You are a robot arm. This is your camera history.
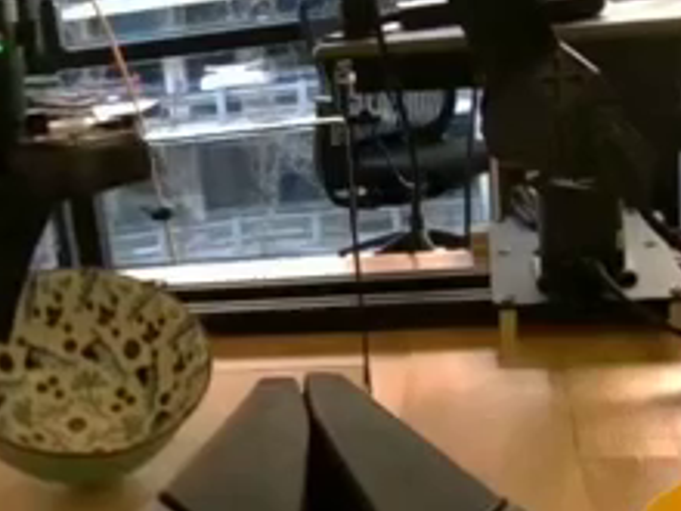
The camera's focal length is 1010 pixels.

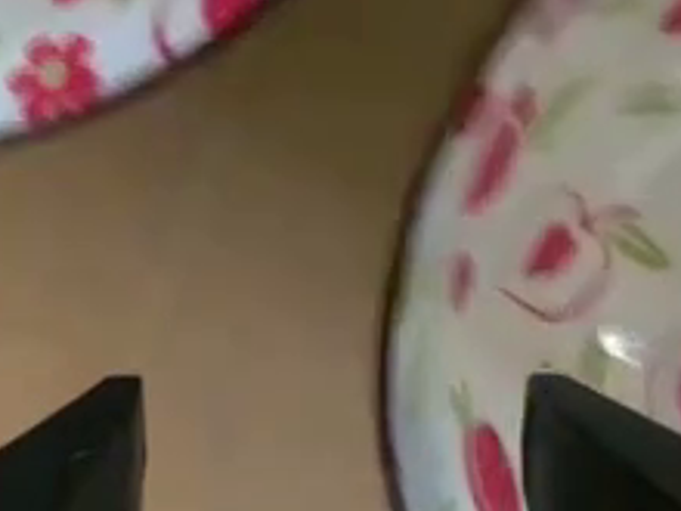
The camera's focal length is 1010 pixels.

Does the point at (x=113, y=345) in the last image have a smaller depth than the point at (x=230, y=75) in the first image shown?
yes
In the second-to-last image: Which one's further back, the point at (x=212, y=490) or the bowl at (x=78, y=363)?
the bowl at (x=78, y=363)
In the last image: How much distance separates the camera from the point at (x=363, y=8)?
125 millimetres
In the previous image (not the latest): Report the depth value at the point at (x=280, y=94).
3323 millimetres
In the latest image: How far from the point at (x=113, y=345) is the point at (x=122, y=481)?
41 millimetres
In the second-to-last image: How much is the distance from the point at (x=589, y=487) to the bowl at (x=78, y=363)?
276 millimetres
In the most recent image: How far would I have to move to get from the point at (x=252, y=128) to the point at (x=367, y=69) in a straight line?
16 millimetres
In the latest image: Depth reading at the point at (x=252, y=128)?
126 millimetres
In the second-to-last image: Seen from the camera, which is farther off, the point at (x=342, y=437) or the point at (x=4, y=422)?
the point at (x=4, y=422)
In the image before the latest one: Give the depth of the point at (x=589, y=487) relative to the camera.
507 millimetres
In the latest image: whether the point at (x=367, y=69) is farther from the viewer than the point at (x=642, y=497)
yes
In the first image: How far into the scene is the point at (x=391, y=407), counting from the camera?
607 millimetres
